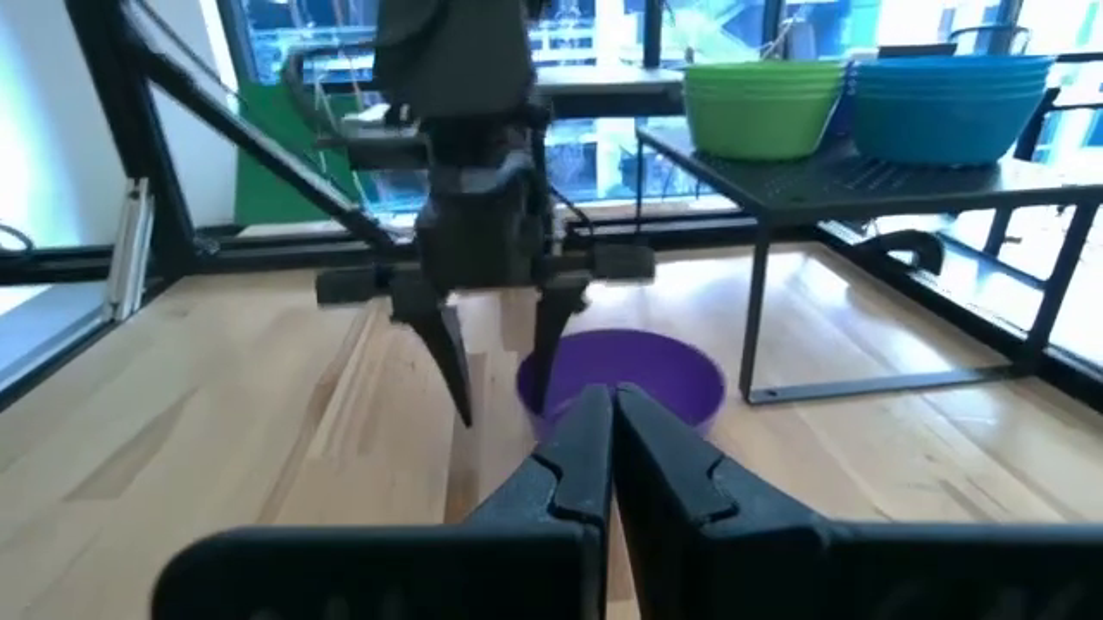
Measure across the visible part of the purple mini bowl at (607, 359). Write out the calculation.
Real size ≈ 12.6 cm
Opposite edges: (517, 387), (722, 378)
Size in the image = sqrt((722 - 517)^2 + (387 - 378)^2) = 205 px
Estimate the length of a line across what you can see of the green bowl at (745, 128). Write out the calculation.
Real size ≈ 10.0 cm
Opposite edges: (690, 129), (825, 125)
Size in the image = sqrt((825 - 690)^2 + (129 - 125)^2) = 135 px
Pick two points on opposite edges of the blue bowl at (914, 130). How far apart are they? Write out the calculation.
Real size ≈ 4.4 cm
Opposite edges: (948, 98), (949, 166)
Size in the image = sqrt((949 - 948)^2 + (166 - 98)^2) = 68 px
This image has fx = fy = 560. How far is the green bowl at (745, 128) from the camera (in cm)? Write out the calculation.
Depth = focal length * real size / size in the image = 560 * 10.0 / 135 = 41.5 cm
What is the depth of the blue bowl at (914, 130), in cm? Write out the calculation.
Depth = focal length * real size / size in the image = 560 * 4.4 / 68 = 36.2 cm
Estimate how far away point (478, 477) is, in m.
0.321
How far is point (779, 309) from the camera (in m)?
0.506
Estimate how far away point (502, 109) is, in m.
0.236
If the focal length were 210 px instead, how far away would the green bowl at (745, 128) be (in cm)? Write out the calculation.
Depth = focal length * real size / size in the image = 210 * 10.0 / 135 = 15.6 cm
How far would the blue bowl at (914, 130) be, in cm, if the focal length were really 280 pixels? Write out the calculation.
Depth = focal length * real size / size in the image = 280 * 4.4 / 68 = 18.1 cm
